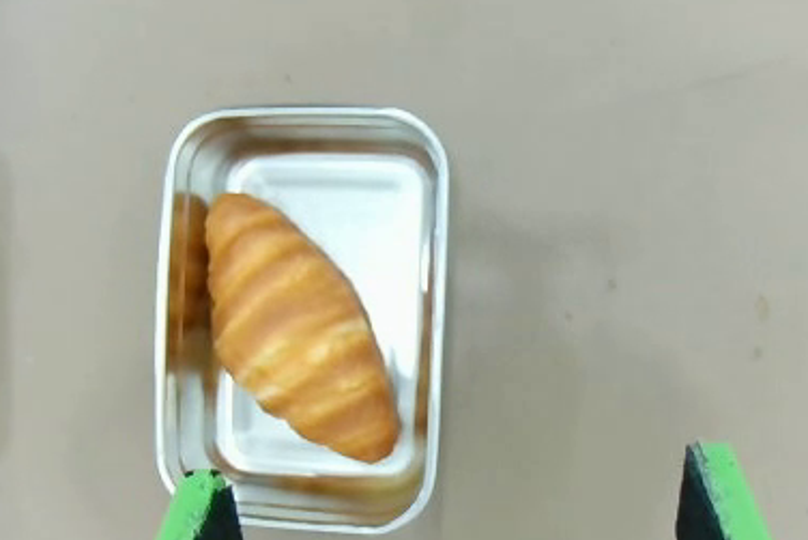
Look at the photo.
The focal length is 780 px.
breadth of the croissant roll at (289, 323): 7 cm
sensor-to-uncovered container at (355, 173) distance: 38 cm
the croissant roll at (289, 323) depth from viewpoint: 35 cm
physical length of the croissant roll at (289, 323): 13 cm
